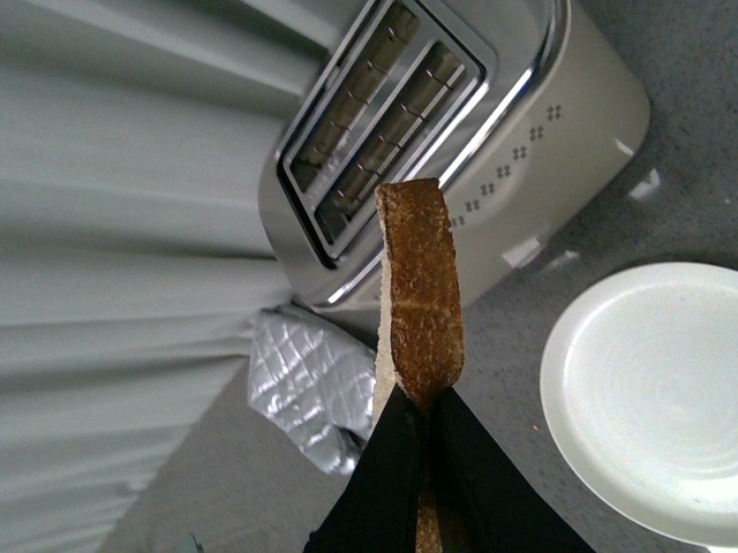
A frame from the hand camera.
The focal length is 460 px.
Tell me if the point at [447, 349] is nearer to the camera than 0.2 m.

Yes.

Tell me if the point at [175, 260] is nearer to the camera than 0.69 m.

Yes.

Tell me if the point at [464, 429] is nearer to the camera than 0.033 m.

No.

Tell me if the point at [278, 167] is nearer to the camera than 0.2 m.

No.

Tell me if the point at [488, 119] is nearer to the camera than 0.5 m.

Yes.

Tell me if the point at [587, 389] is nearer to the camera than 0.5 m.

Yes.

